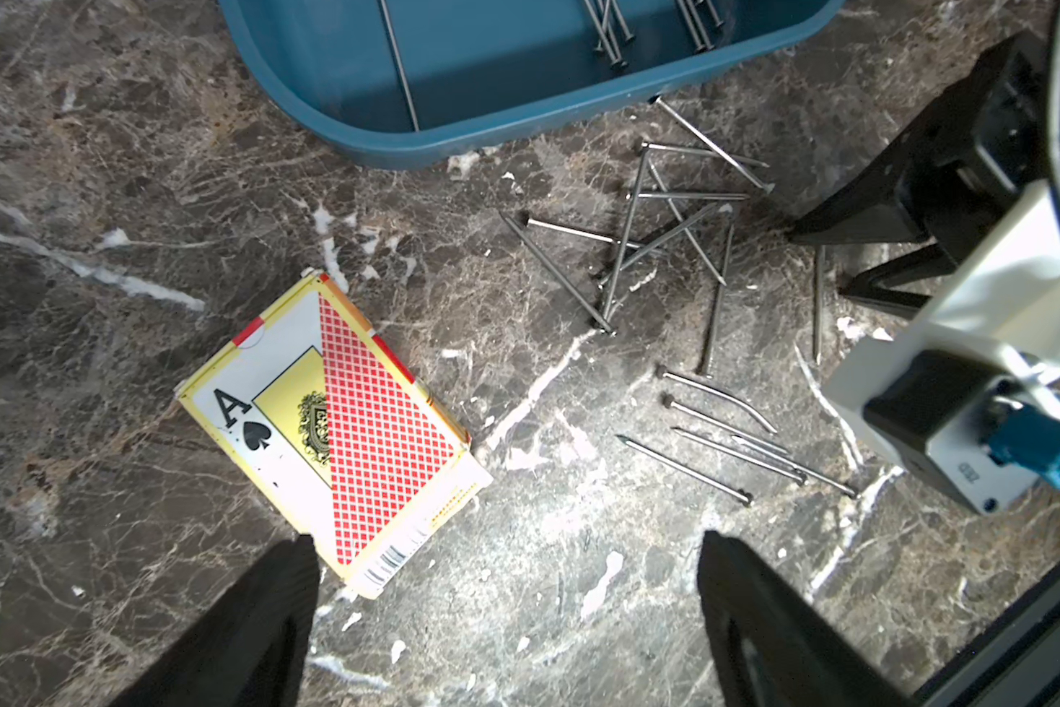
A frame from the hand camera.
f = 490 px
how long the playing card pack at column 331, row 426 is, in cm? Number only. 10.3
